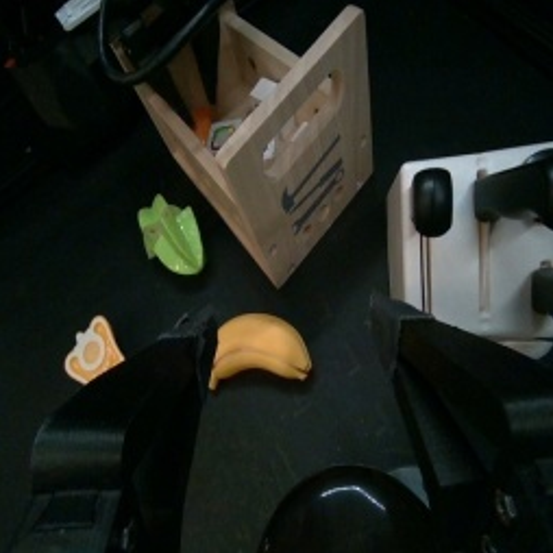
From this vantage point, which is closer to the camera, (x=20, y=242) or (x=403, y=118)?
(x=403, y=118)

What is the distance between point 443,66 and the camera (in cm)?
35.1

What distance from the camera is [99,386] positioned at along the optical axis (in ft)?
0.285

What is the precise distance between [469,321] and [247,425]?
174 millimetres

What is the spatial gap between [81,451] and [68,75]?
43.6 cm

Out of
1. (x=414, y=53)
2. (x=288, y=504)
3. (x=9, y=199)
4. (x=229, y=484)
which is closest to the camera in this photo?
(x=288, y=504)

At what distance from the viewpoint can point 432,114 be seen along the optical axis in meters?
0.331

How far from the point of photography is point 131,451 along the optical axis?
0.074 meters

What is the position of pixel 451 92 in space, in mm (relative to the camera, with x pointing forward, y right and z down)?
(334, 174, -137)

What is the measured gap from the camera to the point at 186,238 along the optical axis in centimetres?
32.4

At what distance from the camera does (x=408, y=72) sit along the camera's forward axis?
0.361 meters

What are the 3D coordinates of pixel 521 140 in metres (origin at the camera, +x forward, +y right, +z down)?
(0.293, 0.214, -0.089)

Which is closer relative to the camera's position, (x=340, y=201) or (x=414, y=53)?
(x=340, y=201)

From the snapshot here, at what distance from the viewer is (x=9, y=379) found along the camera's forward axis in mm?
352

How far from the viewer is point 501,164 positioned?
0.146 m

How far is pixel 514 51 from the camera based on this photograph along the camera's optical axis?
12.98 inches

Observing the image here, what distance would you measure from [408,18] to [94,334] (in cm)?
42.6

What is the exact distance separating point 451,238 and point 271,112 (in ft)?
0.374

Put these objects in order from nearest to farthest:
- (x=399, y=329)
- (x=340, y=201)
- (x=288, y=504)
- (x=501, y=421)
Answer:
(x=501, y=421) < (x=399, y=329) < (x=288, y=504) < (x=340, y=201)

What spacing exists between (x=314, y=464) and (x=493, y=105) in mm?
291

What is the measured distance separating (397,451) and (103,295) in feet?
0.996

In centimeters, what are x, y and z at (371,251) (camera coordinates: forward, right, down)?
(29.4, 8.1, -1.6)

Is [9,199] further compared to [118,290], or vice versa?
[9,199]
